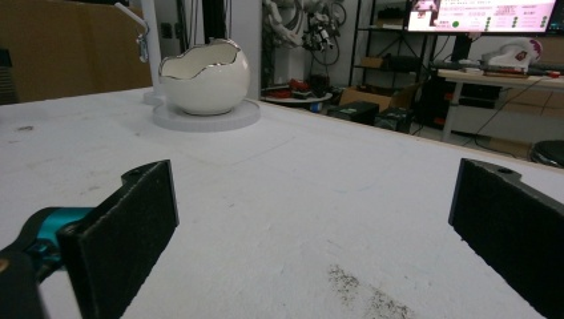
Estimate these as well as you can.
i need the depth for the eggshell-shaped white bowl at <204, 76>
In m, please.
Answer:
0.377m.
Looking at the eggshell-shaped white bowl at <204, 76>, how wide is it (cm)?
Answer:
It measures about 12.5cm.
